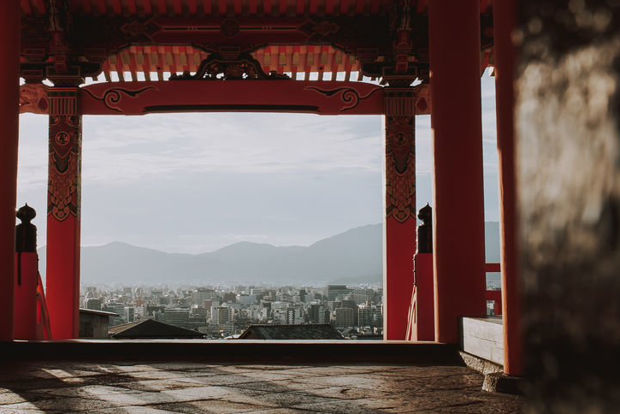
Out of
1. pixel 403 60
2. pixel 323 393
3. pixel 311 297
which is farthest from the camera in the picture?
pixel 311 297

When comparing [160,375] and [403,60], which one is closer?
[160,375]

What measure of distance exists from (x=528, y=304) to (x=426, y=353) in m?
5.21

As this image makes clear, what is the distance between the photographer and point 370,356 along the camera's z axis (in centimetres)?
568

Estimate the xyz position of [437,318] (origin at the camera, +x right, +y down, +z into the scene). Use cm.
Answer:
(93, 82, 580)

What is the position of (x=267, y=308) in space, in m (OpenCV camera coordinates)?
(-1.89, 4.40, 33.75)

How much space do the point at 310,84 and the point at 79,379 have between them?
16.2 feet

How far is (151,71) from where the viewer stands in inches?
367

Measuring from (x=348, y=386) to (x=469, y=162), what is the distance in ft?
6.69

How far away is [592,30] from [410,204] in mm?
7867

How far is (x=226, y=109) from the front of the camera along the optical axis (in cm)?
846

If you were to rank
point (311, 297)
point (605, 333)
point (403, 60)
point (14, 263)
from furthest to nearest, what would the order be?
point (311, 297), point (403, 60), point (14, 263), point (605, 333)

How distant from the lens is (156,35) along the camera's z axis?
7.99m

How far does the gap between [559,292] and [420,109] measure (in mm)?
8216

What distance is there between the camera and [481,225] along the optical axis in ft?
18.6

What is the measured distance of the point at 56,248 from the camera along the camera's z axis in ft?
26.2

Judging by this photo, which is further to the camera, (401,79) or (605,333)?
(401,79)

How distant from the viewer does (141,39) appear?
7.94 meters

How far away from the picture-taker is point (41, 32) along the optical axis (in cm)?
779

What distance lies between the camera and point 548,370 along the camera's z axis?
22.5 inches

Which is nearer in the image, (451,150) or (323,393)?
(323,393)

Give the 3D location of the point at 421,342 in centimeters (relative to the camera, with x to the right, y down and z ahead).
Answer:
(80, 98, 572)

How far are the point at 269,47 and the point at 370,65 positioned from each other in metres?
1.27
